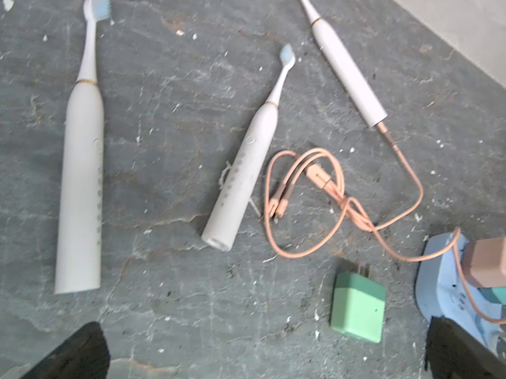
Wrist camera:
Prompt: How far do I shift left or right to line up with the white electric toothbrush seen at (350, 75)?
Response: 96 mm to the right

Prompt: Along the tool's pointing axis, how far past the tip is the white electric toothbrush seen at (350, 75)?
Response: roughly 328 mm

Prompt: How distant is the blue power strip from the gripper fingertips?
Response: roughly 296 mm

